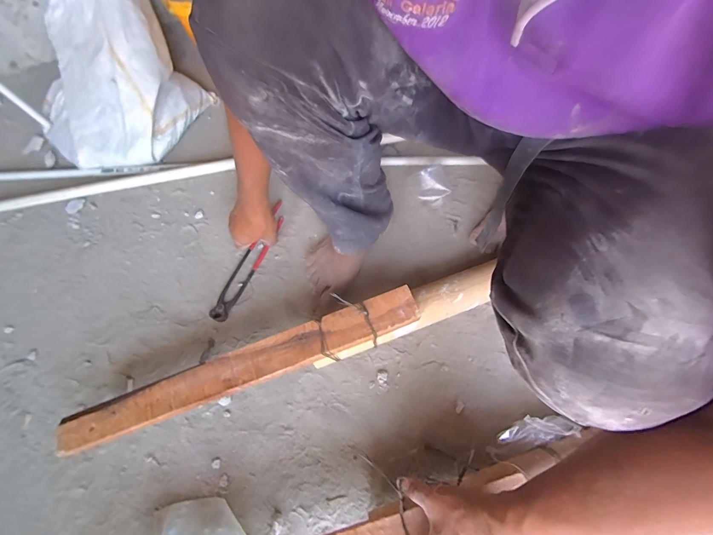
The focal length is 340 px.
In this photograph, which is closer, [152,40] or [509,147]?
[509,147]

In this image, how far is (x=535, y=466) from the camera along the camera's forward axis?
458 millimetres

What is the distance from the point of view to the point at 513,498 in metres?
0.323

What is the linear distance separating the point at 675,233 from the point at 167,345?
0.679m

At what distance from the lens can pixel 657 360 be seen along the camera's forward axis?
196mm

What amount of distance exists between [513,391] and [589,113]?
42.9 centimetres

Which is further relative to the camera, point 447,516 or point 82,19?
point 82,19

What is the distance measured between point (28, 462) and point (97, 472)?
0.113 metres

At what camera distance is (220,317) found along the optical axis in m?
0.609

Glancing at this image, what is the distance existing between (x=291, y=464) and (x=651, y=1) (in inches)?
23.84

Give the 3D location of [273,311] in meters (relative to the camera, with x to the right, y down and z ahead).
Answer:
(-0.148, 0.078, 0.605)

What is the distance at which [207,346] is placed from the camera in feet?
1.937

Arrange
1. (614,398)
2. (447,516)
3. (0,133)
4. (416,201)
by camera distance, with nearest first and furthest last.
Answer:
(614,398)
(447,516)
(416,201)
(0,133)

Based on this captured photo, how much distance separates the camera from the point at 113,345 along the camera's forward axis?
606 millimetres

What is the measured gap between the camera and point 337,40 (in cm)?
22.0

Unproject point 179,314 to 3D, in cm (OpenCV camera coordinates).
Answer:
(-32.6, 8.7, 62.7)

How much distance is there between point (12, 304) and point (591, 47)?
3.007 feet

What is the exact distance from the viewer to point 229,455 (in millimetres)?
529

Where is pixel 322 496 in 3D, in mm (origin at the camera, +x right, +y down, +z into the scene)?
(-51, 338, 503)

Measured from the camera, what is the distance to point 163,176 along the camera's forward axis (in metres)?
0.727

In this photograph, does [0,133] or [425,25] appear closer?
[425,25]

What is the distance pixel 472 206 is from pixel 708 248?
473 millimetres

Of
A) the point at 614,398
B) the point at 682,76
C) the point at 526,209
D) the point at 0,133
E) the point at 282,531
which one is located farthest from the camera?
the point at 0,133
